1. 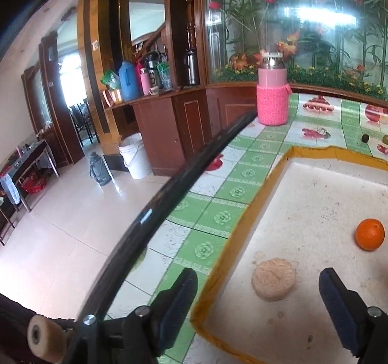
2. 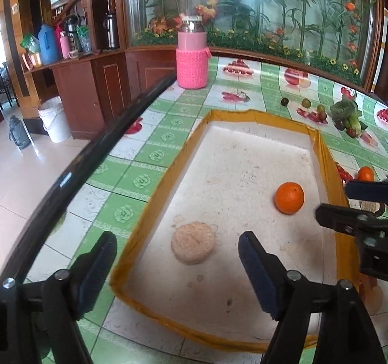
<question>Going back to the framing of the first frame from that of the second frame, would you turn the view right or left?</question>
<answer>Left</answer>
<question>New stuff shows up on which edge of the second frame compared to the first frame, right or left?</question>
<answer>Right</answer>
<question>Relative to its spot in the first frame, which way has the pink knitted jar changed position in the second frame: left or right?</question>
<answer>Left</answer>
